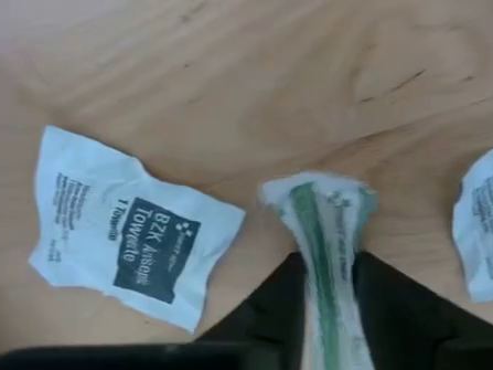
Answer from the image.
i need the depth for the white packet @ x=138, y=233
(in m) 0.102
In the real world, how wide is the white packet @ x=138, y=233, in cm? 5.2
